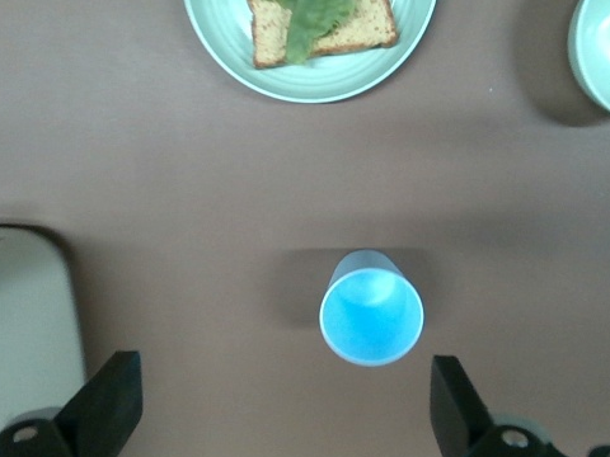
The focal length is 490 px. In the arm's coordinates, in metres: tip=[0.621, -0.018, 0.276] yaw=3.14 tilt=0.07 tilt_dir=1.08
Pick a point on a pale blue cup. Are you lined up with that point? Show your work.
Pale blue cup: at (371, 311)
Spot straight below the gripper: (316, 219)
Gap right in the picture: about 0.048 m
Gap up in the picture: about -0.084 m
Picture right, in the arm's axes = (cos(yaw), sin(yaw)) = (cos(3.14), sin(3.14)) = (-1.000, 0.002)
Picture up, in the arm's axes = (-sin(yaw), cos(yaw)) = (-0.002, -1.000)
Move = gap right * picture right + gap up * picture up = 0.048 * (-1.000, 0.002) + (-0.084) * (-0.002, -1.000) = (-0.048, 0.084) m
Target = tip + move = (0.621, -0.018) + (-0.048, 0.084) = (0.573, 0.066) m
Length of the move = sqrt((-0.048)^2 + 0.084^2) = 0.097 m
Lined up (within 0.02 m)? 0.097 >= 0.02, so no
